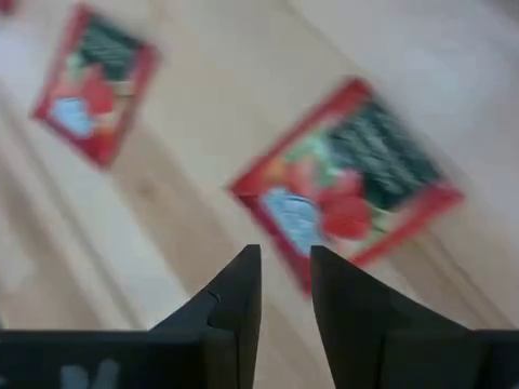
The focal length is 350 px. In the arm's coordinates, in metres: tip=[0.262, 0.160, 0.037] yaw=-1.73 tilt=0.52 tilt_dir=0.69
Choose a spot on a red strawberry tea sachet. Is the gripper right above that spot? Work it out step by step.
Red strawberry tea sachet: at (345, 188)
Going straight down, the gripper lands at: (322, 236)
Offset right in the image ~ 0.010 m
Offset up in the image ~ 0.022 m
Image right, in the arm's axes = (cos(yaw), sin(yaw)) = (cos(-1.73), sin(-1.73)) = (-0.159, -0.987)
Image up, in the arm's axes = (-sin(yaw), cos(yaw)) = (0.987, -0.159)
Move = offset right * image right + offset up * image up = 0.010 * (-0.159, -0.987) + 0.022 * (0.987, -0.159) = (0.020, -0.013) m
New position = tip + move = (0.262, 0.160) + (0.020, -0.013) = (0.282, 0.147) m
Length of the move = sqrt(0.020**2 + (-0.013)**2) = 0.024 m
Lined up (within 0.02 m)? 0.024 >= 0.02, so no
